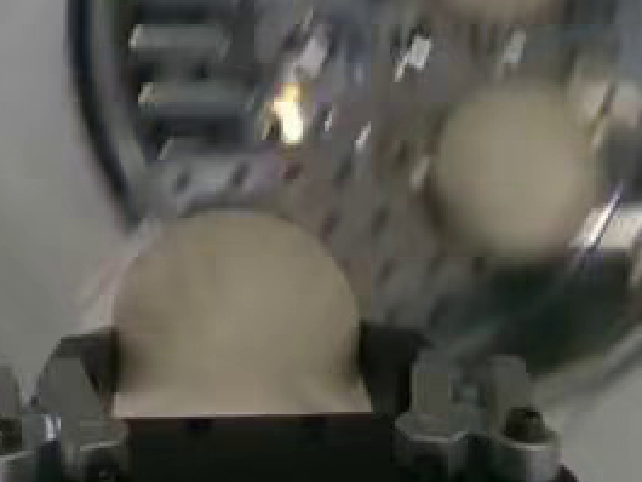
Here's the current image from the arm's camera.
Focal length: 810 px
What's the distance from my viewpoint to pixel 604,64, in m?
I'd estimate 0.408 m.
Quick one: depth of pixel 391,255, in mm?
Pixel 391,255 sits about 374 mm away.
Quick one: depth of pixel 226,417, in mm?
Looks like 165 mm.
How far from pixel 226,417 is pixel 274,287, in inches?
Roughly 2.8 in in a straight line.
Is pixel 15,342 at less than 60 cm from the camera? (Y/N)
Y
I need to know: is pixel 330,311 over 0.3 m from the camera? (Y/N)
N
